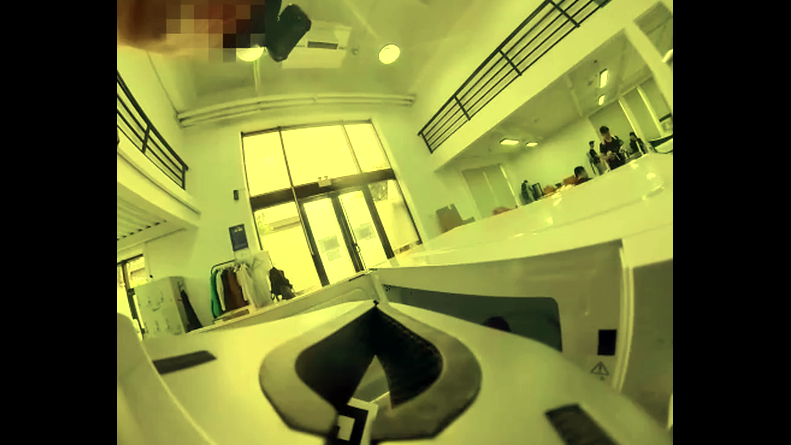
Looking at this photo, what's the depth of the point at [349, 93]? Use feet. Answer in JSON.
{"result_ft": 13.3}
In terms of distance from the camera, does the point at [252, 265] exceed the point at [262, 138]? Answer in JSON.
{"result": false}
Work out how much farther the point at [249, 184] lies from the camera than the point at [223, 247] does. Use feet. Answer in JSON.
{"result_ft": 2.2}
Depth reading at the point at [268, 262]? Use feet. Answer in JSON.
{"result_ft": 8.6}
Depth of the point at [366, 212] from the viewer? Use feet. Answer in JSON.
{"result_ft": 14.1}
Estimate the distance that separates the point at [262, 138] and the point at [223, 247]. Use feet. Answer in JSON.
{"result_ft": 8.7}
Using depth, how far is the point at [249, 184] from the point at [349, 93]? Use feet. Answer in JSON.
{"result_ft": 11.0}
